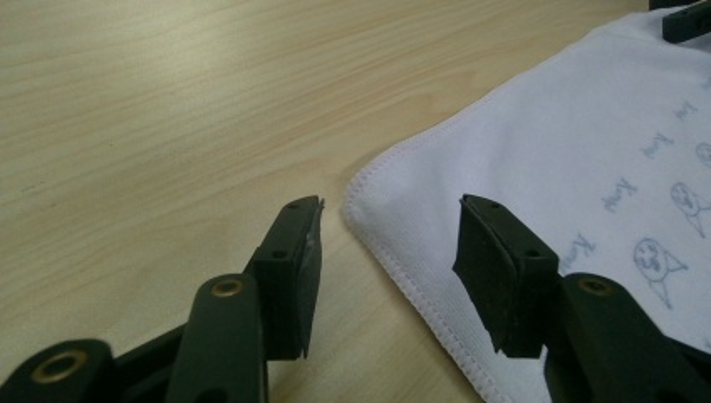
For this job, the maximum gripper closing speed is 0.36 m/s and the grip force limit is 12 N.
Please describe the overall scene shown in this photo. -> A pale fabric item with stitched edges and printed blue-grey drawings and lettering lies on a light wood-grain surface. Two dark gripper fingers extend into the view from the bottom, on either side of the fabric's near corner. Part of another dark object is visible at the upper right.
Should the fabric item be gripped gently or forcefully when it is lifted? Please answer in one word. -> Gently
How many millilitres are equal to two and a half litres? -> 2,500 millilitres
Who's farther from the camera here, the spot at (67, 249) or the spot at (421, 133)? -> spot at (421, 133)
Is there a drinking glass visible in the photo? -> No, there is no drinking glass visible in the photo.
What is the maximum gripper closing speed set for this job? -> The maximum gripper closing speed is 0.36 m/s.
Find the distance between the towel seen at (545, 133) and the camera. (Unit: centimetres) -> 20
